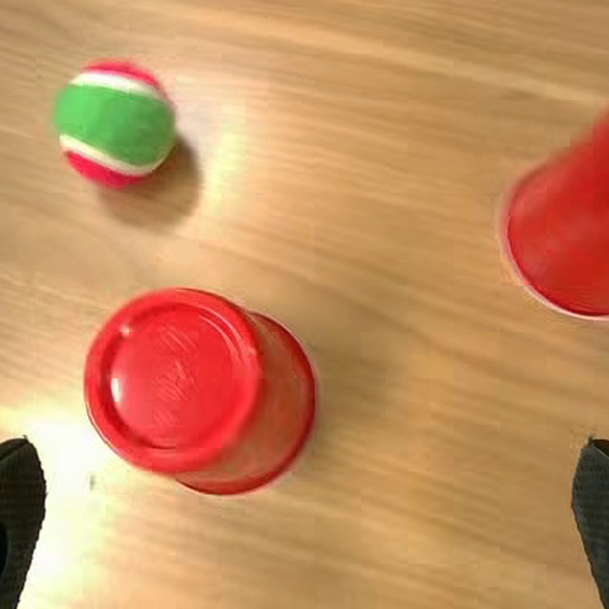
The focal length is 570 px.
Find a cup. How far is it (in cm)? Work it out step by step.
Position in the image: (203, 393)
Opposite edges: (166, 474), (234, 305)
Size in the image = √((234 - 166)² + (474 - 305)²) = 182 px
Actual size ≈ 6.0 cm
Distance = focal length · actual size / size in the image = 570 · 6.0 / 182 = 18.8 cm
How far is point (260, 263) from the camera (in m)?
0.322
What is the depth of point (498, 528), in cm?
27.6
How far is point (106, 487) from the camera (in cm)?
29.0
